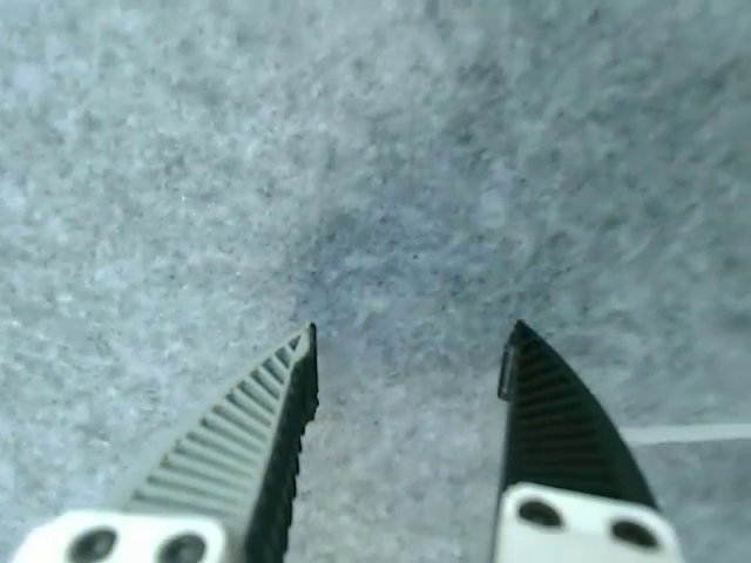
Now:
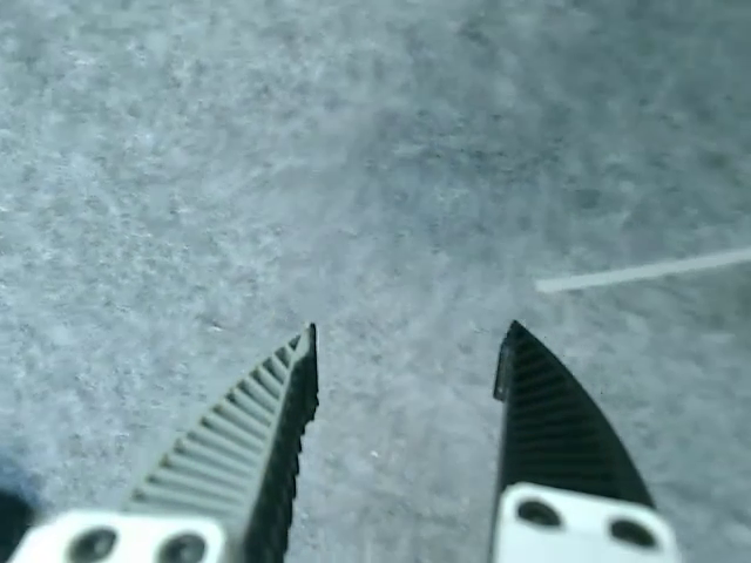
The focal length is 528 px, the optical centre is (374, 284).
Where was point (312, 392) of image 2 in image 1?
on the gripper
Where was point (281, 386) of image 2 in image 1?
on the gripper
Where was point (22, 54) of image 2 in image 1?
out of view
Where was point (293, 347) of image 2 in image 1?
on the gripper
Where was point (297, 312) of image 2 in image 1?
hidden
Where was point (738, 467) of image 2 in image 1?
out of view
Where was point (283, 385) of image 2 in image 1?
on the gripper
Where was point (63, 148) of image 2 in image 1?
out of view
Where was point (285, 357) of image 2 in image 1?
on the gripper
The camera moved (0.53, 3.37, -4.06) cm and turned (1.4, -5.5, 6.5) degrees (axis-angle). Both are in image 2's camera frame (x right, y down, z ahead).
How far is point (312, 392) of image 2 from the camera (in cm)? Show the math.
Same point in image 1: it moves with the camera, so can't triangulate
Depth by eye: about 12.5 cm
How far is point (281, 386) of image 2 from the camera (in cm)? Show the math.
Same point in image 1: it moves with the camera, so can't triangulate
Depth by eye: about 10.8 cm
